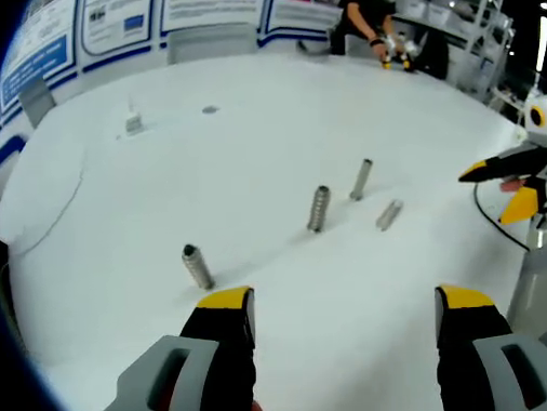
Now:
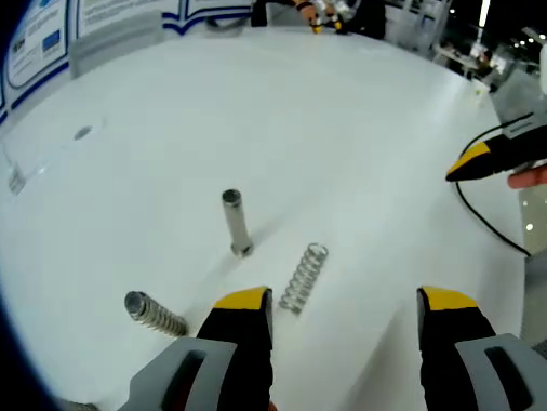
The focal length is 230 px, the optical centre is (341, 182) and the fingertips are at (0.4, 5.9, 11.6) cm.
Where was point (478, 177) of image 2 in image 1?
[476, 181]
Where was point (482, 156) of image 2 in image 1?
[481, 168]
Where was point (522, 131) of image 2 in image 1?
[509, 154]
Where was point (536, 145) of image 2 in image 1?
[518, 164]
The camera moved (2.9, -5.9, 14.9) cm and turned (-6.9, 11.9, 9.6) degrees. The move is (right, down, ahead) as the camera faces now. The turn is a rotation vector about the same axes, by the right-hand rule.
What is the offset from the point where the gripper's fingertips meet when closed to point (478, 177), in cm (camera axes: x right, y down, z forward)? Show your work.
Match in image 1: (476, 181)
Lens distortion: too large to triangulate
Estimated depth ≈ 17.5 cm
Right of the camera ≈ 11.9 cm
Down from the camera ≈ -0.4 cm
From the fingertips = (right, down, depth) − fingertips = (11.9, -0.4, 17.5) − (0.4, 5.9, 11.6) = (11.5, -6.3, 5.9) cm
Would the fingertips close on that exact spot? no
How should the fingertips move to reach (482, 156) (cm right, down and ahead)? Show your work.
Match in image 1: (481, 168)
Lens distortion: too large to triangulate
Estimated depth ≈ 16.8 cm
Right of the camera ≈ 12.0 cm
Down from the camera ≈ -2.2 cm
From the fingertips = (right, down, depth) − fingertips = (12.0, -2.2, 16.8) − (0.4, 5.9, 11.6) = (11.6, -8.1, 5.2) cm
Would the fingertips close on that exact spot? no
